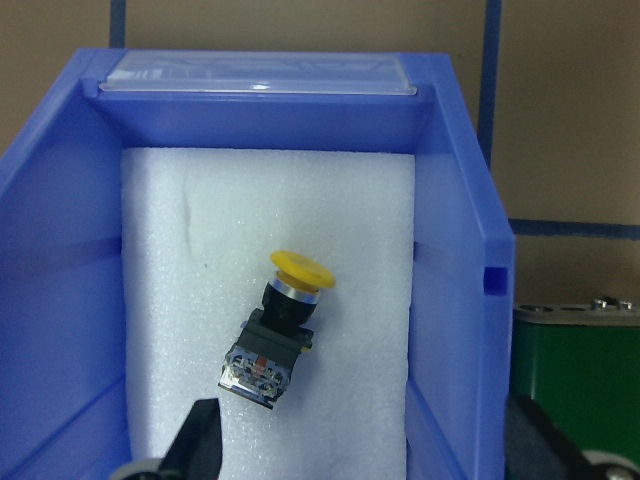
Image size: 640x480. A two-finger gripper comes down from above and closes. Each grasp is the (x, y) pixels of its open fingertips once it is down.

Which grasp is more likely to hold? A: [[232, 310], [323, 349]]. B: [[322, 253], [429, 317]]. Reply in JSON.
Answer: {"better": "A", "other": "finger_hits_object"}

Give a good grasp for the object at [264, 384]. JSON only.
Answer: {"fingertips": [[231, 304], [328, 347]]}

